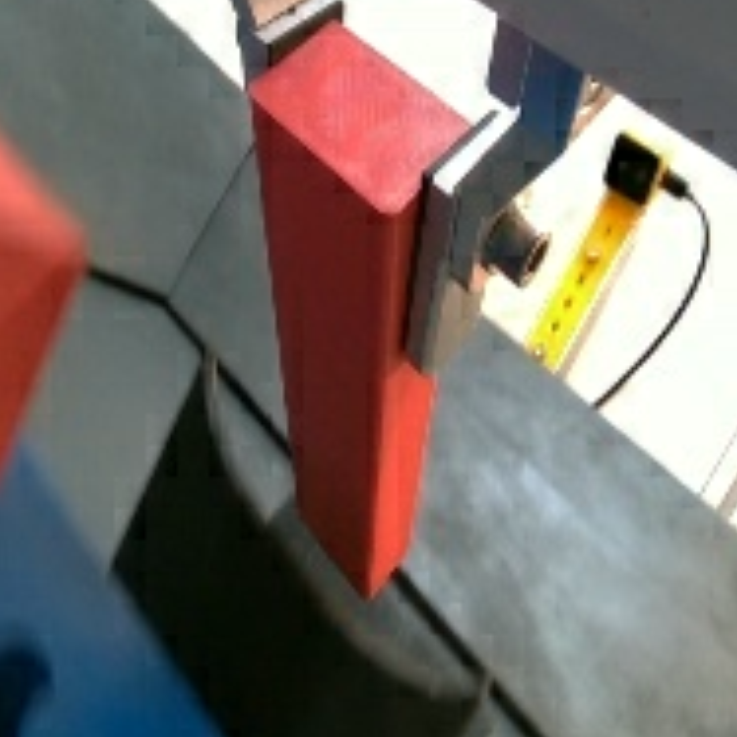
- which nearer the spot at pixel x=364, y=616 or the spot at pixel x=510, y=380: the spot at pixel x=364, y=616
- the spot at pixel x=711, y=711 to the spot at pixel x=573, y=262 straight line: 304 mm
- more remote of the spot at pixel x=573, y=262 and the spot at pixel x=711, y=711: the spot at pixel x=573, y=262
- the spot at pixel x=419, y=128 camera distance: 117 mm
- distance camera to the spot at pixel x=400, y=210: 109 mm
